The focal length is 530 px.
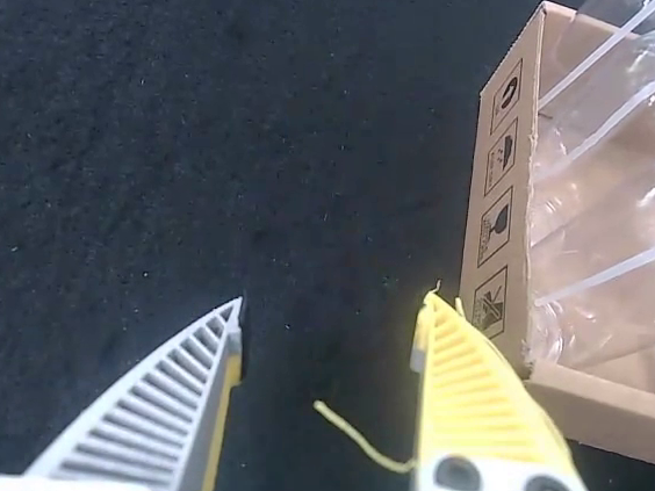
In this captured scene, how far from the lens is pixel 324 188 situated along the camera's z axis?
8.73 inches

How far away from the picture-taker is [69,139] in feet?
0.676

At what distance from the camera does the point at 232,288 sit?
0.631 ft

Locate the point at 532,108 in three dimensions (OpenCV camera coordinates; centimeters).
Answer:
(7.0, -4.7, 18.3)

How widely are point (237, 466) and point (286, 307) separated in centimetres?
5.6

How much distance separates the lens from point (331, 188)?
22.2 centimetres

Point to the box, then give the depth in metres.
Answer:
(496, 202), 0.195 metres

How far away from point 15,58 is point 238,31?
3.87 inches

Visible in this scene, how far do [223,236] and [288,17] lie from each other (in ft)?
0.425

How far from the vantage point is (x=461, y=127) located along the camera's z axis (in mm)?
255

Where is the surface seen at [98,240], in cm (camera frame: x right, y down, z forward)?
(-8.3, -0.2, 18.9)

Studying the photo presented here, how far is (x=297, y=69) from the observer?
250 mm

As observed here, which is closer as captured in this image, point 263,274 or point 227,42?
point 263,274

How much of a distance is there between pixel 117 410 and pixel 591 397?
0.387ft

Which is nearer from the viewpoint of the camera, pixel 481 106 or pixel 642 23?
pixel 642 23

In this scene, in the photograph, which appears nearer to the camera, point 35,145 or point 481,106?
point 35,145

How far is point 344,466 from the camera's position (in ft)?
0.565

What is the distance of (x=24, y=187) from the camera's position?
19.3 cm
